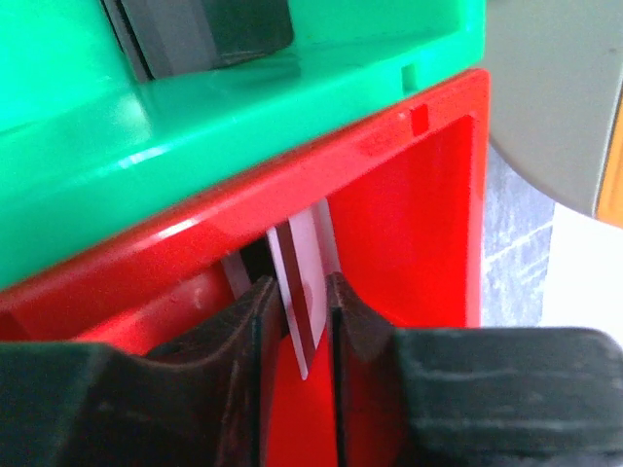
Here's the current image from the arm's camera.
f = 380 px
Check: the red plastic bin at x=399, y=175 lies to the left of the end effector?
No.
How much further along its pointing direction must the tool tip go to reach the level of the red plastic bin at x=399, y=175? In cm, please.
2.2cm.
